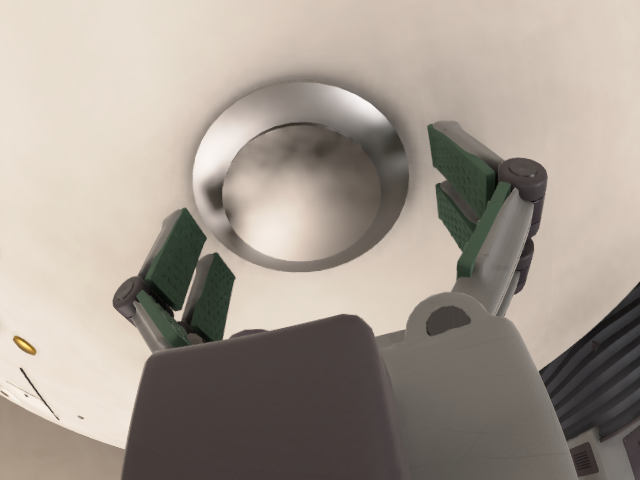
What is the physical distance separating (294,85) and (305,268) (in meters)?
0.10

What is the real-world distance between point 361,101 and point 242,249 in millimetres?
100

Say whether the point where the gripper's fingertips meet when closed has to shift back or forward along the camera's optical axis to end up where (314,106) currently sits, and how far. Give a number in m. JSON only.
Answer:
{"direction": "back", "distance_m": 0.020}

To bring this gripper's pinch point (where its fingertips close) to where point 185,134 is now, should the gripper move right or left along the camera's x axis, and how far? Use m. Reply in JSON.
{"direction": "left", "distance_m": 0.065}

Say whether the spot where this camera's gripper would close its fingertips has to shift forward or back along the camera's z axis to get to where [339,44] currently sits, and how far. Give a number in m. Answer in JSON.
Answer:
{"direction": "back", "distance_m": 0.026}

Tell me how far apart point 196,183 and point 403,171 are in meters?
0.10

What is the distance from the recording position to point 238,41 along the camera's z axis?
0.10 meters

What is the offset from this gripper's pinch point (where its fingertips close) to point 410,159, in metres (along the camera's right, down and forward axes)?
(0.049, -0.029, 0.012)

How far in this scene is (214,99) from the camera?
12.0 cm

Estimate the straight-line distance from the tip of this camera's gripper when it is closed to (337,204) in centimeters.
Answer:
1.2

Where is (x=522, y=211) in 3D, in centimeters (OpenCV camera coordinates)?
(5.4, -0.8, 6.7)

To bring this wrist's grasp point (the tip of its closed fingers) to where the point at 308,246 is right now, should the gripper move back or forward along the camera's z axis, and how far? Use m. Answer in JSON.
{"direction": "forward", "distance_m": 0.021}

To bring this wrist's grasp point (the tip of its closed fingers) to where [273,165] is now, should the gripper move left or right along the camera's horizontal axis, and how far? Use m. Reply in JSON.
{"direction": "left", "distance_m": 0.019}

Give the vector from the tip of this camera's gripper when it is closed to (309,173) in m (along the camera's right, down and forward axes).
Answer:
(-0.003, -0.016, -0.006)

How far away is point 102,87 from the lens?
10.5cm

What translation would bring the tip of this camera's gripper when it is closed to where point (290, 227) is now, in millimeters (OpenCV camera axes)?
(-13, 8, 12)

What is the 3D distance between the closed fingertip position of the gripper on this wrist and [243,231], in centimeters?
4.0

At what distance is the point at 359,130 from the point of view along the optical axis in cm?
12.3

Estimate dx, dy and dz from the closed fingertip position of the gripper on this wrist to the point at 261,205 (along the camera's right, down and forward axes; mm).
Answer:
(-26, -3, 3)

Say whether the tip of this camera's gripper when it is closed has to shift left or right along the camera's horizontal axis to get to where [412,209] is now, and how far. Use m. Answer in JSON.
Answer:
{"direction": "right", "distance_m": 0.056}
